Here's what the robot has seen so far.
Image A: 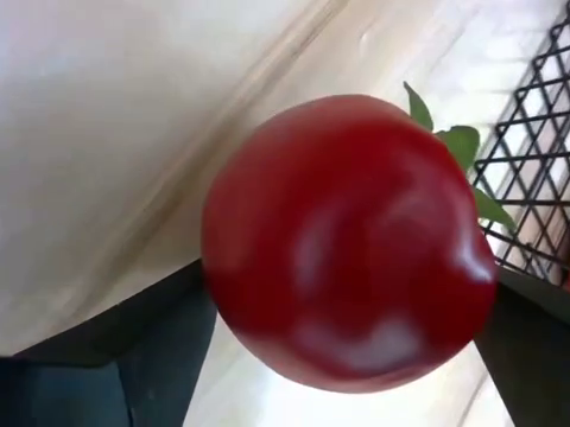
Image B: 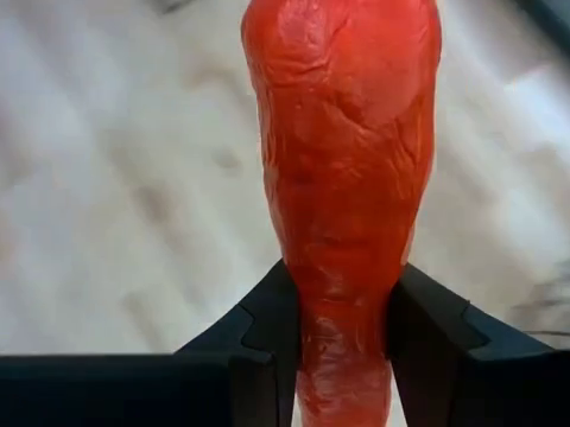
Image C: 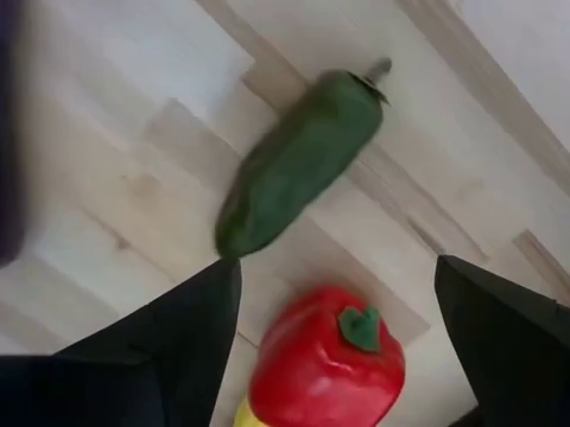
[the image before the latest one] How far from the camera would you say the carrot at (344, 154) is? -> 2.9 inches
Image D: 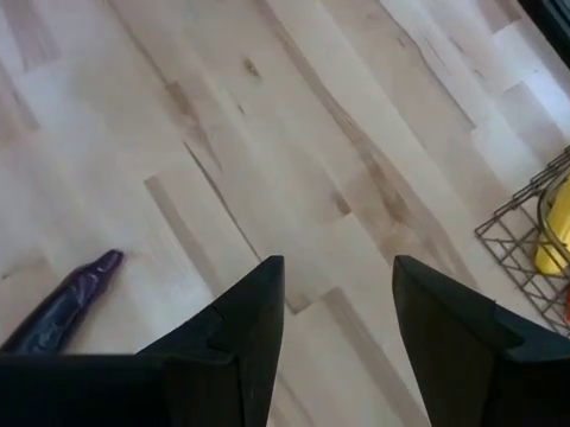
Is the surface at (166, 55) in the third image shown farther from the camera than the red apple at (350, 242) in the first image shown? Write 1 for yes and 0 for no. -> 1
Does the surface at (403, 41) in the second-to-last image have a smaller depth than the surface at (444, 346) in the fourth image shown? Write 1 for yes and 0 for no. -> 0
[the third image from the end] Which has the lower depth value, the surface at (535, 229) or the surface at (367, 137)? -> the surface at (367, 137)
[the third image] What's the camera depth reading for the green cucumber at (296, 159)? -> 7.5 inches
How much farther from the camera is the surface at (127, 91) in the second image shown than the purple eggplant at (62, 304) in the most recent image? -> 2.4 inches
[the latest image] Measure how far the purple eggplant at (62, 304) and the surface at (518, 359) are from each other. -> 11.3 inches
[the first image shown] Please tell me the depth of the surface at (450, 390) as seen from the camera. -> 8.0 inches
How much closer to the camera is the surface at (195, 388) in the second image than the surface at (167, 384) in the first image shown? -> 1.6 inches
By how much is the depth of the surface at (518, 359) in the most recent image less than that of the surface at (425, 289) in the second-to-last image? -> 7.5 inches
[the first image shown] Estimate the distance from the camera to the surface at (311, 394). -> 5.9 inches
